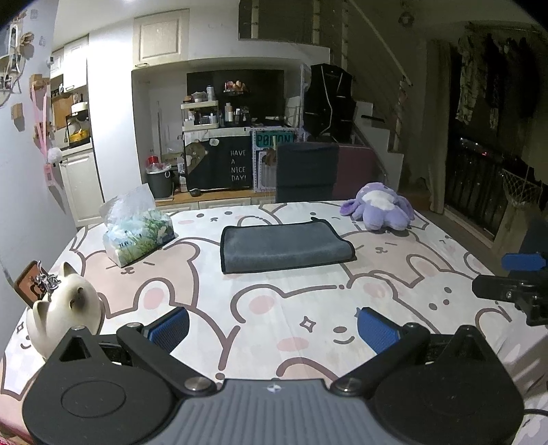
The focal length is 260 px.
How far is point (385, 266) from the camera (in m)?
0.565
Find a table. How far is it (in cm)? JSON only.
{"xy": [308, 308], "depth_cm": 45.5}
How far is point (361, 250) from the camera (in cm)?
61.9
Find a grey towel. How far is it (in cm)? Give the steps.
Pixel: (286, 245)
Opposite edges: (220, 251), (343, 239)
Size in the image = √((343 - 220)² + (251 - 239)²) = 124 px
Physical size ≈ 30.7 cm
Distance from the camera = focal length · physical size / size in the image = 260 · 30.7 / 124 = 64.4 cm
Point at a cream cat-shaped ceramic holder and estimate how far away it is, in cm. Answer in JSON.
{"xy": [61, 313], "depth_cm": 29.3}
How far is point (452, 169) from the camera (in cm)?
254.3
